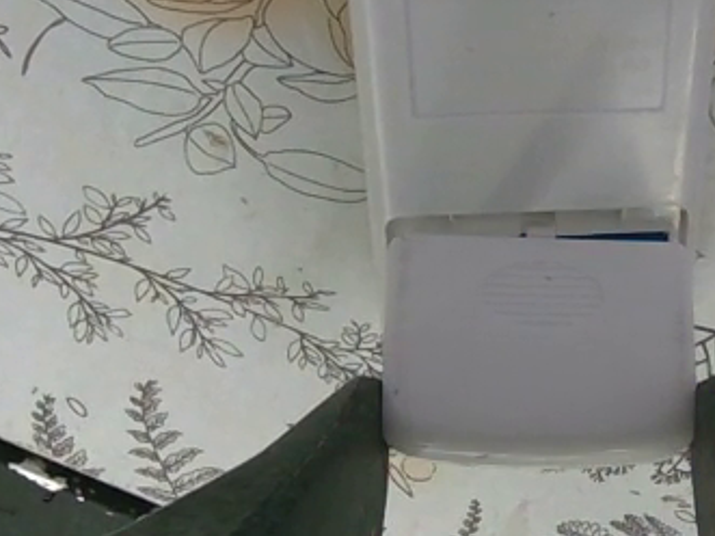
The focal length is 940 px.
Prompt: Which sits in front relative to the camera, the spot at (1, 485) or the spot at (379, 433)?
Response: spot at (379, 433)

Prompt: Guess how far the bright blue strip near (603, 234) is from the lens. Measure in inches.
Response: 5.7

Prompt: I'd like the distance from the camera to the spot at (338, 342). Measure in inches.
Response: 7.2

